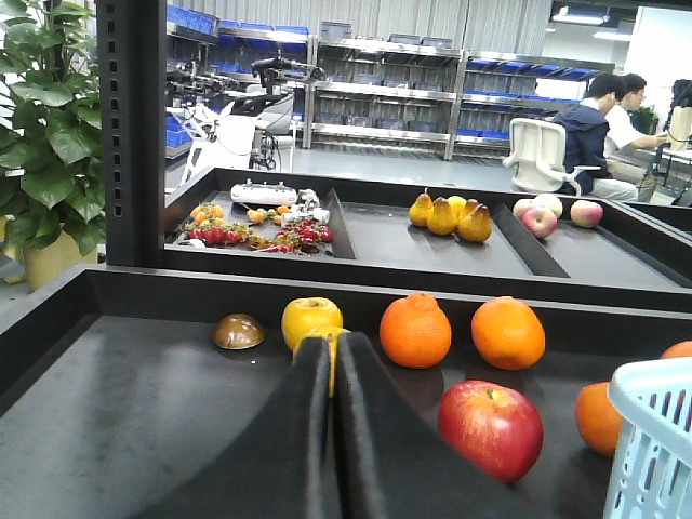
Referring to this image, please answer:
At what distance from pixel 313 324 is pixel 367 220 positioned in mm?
806

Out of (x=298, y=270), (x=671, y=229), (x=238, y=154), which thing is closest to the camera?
(x=298, y=270)

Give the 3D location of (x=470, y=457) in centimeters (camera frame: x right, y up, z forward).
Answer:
(14.0, -21.7, 53.8)

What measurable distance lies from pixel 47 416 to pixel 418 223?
3.558 ft

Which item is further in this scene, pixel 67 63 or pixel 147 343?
pixel 67 63

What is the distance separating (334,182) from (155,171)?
838mm

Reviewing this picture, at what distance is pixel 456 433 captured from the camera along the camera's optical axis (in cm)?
55.5

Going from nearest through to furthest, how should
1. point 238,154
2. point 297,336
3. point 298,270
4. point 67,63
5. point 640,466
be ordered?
1. point 640,466
2. point 297,336
3. point 298,270
4. point 67,63
5. point 238,154

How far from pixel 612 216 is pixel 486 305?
106.8cm

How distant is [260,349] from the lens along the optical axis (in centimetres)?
76.5

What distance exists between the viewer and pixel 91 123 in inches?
64.61

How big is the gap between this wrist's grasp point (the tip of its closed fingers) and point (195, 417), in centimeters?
54.2

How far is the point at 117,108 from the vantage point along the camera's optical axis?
782 mm

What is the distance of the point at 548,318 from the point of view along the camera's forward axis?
0.835m

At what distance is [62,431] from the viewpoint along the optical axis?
0.565 metres

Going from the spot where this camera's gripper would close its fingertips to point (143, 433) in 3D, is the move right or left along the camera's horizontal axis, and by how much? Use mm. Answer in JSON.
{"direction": "left", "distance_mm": 199}

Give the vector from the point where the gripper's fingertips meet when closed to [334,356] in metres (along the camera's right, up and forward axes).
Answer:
(0.001, 0.007, -0.015)

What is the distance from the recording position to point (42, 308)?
67.7cm

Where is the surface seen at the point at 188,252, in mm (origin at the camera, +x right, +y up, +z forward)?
(-236, -21, 898)

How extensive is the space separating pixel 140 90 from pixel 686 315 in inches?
36.37

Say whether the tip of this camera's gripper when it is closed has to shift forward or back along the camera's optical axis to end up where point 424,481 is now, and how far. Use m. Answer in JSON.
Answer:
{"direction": "back", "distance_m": 0.056}

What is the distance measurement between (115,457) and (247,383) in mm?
186

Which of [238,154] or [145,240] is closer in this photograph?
[145,240]

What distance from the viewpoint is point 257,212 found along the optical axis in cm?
137.7

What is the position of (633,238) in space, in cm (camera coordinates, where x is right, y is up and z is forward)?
(86.2, 0.6, 153.6)

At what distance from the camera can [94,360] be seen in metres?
0.694

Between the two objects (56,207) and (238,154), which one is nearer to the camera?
(56,207)
